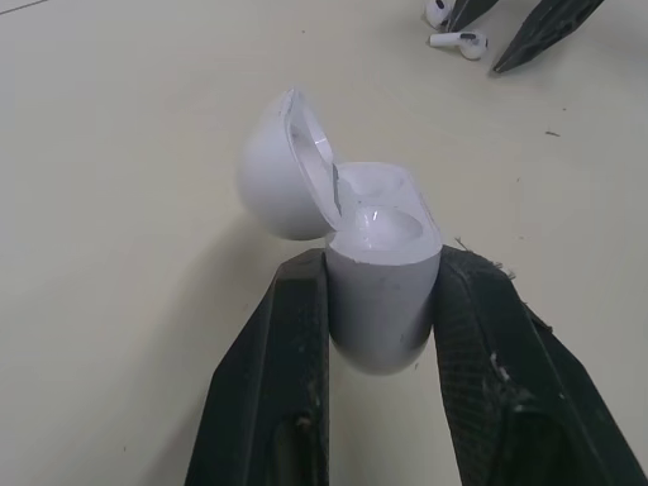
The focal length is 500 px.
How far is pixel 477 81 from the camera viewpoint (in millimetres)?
253

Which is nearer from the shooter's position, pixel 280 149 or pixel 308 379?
pixel 308 379

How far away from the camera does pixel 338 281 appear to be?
0.277 ft

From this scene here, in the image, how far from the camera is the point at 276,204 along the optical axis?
0.091 meters

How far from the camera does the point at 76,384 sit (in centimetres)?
12.5

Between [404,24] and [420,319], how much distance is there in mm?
240

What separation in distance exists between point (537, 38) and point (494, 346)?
21.9 centimetres

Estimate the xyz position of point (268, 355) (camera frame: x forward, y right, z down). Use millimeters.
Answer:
(67, -7, 15)

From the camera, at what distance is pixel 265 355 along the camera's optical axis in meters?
0.067

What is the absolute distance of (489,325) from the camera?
6.8 centimetres

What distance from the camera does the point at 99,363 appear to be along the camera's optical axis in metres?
0.129

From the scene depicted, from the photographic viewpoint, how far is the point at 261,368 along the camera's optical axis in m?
0.065

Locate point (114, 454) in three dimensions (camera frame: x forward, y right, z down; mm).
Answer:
(117, -48, 48)

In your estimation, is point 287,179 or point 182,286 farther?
point 182,286

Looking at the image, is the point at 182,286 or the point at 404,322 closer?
the point at 404,322

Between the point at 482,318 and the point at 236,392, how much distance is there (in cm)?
3.4

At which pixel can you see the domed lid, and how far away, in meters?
(280, 170), 0.087 meters
